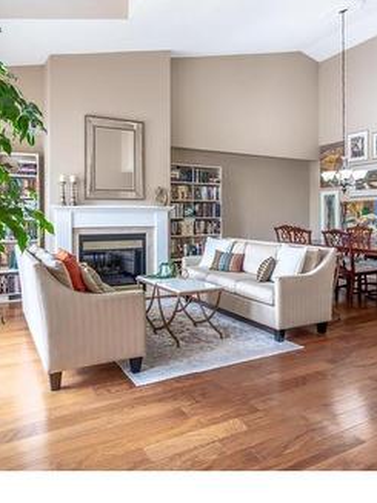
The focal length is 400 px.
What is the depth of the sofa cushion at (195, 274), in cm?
478.7
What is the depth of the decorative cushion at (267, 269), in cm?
405.5
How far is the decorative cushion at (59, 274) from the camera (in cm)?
275.8
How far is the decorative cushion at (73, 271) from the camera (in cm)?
289.3
